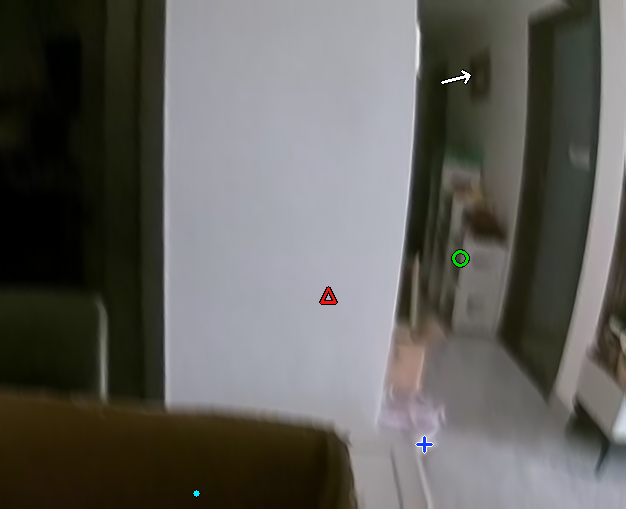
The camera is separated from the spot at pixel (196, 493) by 1.0 ft.
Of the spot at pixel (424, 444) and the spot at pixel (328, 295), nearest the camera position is the spot at pixel (328, 295).
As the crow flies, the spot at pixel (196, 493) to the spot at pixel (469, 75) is 14.8 ft.
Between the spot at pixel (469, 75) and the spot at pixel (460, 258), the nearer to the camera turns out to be the spot at pixel (460, 258).
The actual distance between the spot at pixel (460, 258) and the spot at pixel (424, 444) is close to 6.7 ft.
